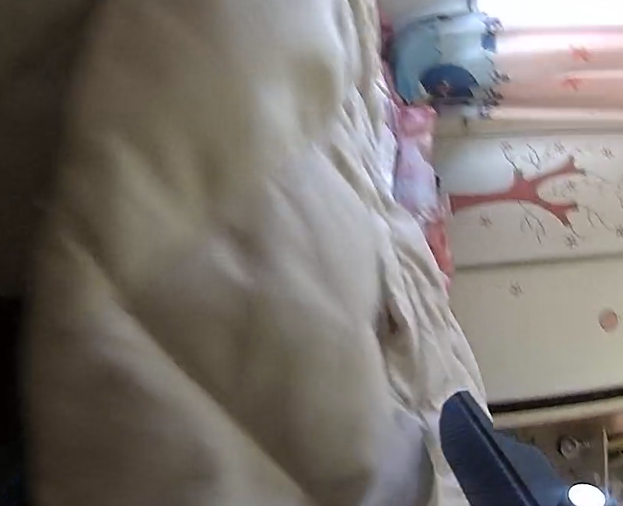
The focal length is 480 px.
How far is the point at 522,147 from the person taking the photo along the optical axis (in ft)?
7.061

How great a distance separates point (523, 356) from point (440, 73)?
1.164 meters

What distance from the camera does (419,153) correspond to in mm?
1478

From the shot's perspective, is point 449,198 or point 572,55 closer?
point 572,55

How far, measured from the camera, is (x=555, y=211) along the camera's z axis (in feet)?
6.605

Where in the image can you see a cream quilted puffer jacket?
(226, 234)

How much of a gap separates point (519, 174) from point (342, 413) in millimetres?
2279

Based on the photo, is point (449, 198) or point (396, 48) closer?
point (396, 48)

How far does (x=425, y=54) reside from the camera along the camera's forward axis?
160.4 centimetres

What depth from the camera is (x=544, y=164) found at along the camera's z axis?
2.100 m

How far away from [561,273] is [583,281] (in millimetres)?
115

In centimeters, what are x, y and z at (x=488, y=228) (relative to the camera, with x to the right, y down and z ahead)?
(79.5, -11.2, 205.7)

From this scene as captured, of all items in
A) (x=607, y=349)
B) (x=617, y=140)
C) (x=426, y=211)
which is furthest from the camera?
(x=617, y=140)

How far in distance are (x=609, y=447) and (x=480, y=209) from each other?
1.309 m

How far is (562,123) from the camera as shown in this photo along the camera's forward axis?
2.108 metres

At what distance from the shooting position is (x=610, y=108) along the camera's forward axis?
1.778m

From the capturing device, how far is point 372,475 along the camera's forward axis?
3.92 inches

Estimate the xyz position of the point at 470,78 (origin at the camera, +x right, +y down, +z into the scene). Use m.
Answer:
(0.619, -0.669, 1.690)
